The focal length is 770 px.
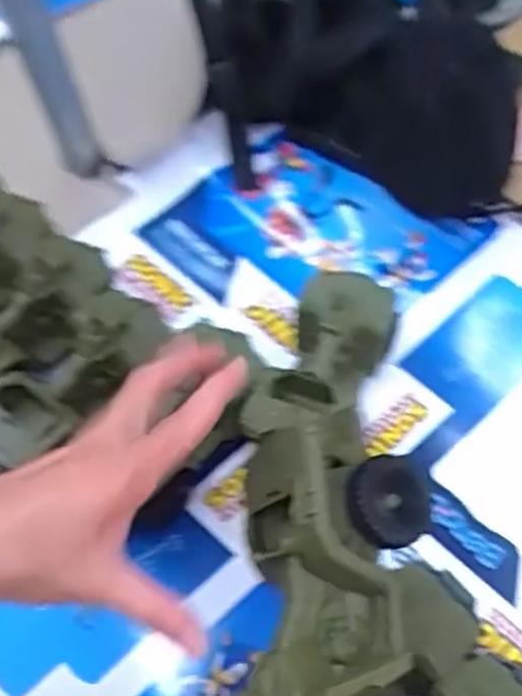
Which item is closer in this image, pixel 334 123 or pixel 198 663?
pixel 198 663

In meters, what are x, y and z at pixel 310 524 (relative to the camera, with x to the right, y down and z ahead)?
(0.022, 0.079, 0.335)

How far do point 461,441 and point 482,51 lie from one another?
14.48 inches

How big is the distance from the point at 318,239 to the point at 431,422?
230 mm

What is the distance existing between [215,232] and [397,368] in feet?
0.747

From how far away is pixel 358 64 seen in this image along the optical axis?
0.768 metres

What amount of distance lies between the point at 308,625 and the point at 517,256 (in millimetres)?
506

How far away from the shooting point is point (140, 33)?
935mm

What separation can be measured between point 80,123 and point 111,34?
0.193m

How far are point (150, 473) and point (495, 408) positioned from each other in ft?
1.302

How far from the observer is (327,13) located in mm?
816

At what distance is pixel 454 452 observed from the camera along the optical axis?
0.627m

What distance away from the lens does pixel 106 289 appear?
70.3 cm

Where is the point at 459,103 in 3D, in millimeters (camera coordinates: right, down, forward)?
(194, -227, 777)

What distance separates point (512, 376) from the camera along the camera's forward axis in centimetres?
66.7

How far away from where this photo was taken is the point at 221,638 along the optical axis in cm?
56.6

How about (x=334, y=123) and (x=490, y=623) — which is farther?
(x=334, y=123)

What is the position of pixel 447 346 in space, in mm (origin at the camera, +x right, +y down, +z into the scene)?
(169, 1, 691)

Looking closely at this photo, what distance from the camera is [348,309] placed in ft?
2.044

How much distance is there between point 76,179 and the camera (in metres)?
0.852
